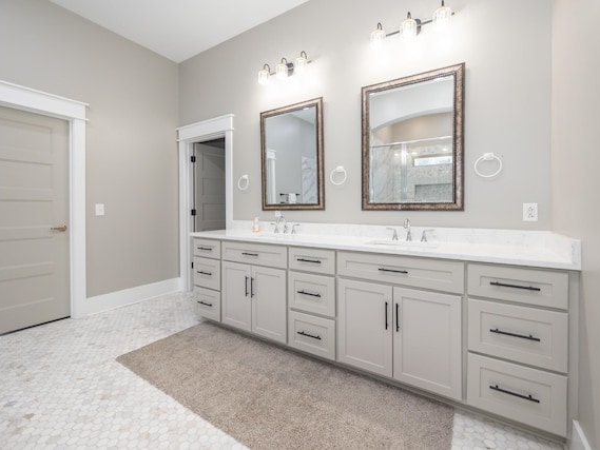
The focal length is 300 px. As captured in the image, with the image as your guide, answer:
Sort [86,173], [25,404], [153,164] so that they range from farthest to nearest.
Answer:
1. [153,164]
2. [86,173]
3. [25,404]

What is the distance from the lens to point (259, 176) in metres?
3.09

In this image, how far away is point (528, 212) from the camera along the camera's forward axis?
1806mm

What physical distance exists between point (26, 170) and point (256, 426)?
2.90 metres

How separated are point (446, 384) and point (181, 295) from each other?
311 centimetres

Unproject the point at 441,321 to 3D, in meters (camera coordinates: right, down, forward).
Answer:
(0.75, 0.52, 1.59)

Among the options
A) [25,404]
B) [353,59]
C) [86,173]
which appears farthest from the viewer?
[86,173]

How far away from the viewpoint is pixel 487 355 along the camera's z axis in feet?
4.83

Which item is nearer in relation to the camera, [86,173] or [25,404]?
[25,404]

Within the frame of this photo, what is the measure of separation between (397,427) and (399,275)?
0.76m

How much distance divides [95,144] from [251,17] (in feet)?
6.68

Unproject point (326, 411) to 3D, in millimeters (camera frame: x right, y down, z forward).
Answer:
(142, 1003, 1610)

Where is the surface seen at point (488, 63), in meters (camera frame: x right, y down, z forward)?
(1.21, -1.03, 1.91)

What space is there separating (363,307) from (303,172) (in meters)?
1.36

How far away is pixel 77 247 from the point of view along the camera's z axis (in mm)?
2964

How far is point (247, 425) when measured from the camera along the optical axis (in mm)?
1511

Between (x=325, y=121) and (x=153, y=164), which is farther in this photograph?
(x=153, y=164)

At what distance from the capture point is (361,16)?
2390 millimetres

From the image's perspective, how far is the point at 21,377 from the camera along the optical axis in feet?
6.33

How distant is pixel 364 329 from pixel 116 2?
3506 mm

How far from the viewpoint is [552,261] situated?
132 centimetres

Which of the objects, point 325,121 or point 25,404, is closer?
point 25,404

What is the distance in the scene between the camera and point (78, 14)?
2.94 m
